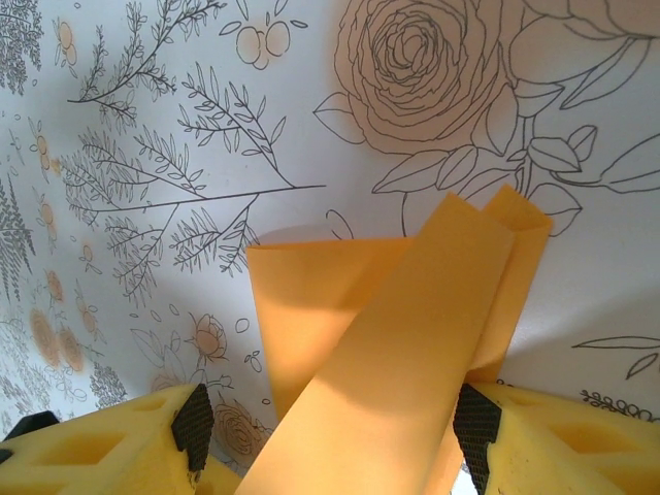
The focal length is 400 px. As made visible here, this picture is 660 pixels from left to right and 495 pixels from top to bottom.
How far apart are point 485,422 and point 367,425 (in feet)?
0.080

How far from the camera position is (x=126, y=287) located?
177mm

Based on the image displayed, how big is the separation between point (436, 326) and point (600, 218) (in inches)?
1.39

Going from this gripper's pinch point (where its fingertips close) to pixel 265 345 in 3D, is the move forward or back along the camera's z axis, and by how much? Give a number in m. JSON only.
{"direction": "forward", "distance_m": 0.034}

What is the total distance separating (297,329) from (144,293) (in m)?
0.090

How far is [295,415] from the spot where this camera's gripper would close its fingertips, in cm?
1.1

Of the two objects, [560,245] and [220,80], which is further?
[220,80]

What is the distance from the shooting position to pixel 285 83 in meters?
0.102

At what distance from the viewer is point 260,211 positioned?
0.386 feet

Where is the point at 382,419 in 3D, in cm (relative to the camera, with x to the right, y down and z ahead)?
(1.0, 3.6, 8.5)

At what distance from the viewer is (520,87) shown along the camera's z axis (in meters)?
0.072

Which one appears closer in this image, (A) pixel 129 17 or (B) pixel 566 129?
(B) pixel 566 129

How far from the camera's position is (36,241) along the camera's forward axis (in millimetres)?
231

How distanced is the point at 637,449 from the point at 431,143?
63mm

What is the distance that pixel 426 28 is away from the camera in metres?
0.079

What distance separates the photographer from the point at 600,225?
0.228ft

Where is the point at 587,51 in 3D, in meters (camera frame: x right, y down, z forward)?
(0.042, -0.032, 0.065)

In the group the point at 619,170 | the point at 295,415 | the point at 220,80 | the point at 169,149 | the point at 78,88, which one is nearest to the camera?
the point at 619,170

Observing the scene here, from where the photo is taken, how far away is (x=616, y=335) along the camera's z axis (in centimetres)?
7.2

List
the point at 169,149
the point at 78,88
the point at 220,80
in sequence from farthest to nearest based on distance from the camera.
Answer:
1. the point at 78,88
2. the point at 169,149
3. the point at 220,80

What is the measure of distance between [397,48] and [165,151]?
0.296 feet

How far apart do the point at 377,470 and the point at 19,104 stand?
0.238 m

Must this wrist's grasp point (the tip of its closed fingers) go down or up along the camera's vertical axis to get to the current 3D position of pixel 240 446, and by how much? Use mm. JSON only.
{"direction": "down", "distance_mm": 40}

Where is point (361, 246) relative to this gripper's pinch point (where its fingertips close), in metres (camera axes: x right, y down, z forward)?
(0.006, -0.036, 0.004)

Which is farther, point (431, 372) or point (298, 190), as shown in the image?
point (298, 190)

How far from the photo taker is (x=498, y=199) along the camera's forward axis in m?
0.078

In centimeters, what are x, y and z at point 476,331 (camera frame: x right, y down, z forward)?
(2.8, 1.7, 7.9)
